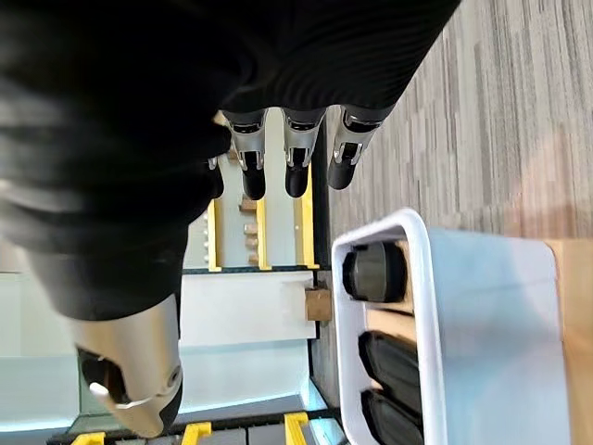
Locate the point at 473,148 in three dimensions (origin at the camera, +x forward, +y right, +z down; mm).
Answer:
(761, 494, -228)

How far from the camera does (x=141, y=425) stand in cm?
10.9

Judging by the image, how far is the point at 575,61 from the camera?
515mm

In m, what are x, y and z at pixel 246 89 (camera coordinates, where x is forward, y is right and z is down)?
(0.074, -0.009, -0.037)

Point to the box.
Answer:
(445,333)

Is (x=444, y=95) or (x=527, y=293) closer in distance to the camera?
(x=527, y=293)

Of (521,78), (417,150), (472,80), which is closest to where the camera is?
(521,78)

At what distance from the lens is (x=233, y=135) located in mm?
141

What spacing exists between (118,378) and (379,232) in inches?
18.70

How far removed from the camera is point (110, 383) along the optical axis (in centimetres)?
9.1

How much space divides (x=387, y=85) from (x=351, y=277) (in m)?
0.61

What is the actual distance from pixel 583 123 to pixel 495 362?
0.46 metres

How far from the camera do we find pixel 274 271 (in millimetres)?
1946

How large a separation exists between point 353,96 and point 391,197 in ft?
3.79

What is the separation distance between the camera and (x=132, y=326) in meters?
0.08

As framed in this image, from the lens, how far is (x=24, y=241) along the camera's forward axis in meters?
0.06

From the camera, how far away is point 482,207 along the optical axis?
74.8cm

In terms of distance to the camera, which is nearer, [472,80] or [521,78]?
[521,78]
